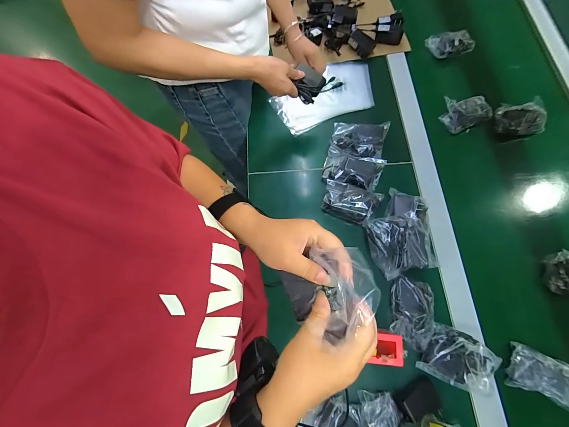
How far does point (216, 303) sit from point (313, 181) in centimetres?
46.5

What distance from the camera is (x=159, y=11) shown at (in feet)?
1.345

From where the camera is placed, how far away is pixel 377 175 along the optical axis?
617 mm

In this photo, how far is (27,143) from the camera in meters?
0.152

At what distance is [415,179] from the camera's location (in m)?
0.636

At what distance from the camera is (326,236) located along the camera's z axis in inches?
10.99

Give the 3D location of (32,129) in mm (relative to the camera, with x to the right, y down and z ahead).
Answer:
(-149, -50, 155)

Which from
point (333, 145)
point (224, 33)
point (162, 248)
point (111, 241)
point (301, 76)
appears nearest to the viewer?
point (111, 241)

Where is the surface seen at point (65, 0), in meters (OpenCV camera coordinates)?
(-0.262, -0.254, 0.314)

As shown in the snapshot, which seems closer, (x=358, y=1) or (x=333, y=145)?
(x=333, y=145)

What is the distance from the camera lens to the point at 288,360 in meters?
0.250

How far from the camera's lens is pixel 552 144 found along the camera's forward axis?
90.4 cm

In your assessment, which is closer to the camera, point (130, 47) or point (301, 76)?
point (130, 47)

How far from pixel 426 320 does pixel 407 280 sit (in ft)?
0.255

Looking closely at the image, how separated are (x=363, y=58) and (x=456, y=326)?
0.703 meters

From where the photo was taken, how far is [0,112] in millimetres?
146

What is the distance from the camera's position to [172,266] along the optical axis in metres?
0.203

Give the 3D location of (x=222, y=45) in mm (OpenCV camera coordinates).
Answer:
(-118, -321, 503)

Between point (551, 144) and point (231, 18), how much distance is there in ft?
3.640

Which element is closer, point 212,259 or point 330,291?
point 212,259

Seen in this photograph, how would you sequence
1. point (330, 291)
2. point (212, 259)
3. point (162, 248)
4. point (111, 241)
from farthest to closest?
point (330, 291)
point (212, 259)
point (162, 248)
point (111, 241)

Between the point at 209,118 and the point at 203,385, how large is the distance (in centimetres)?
56.2

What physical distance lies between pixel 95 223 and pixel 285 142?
2.163 ft
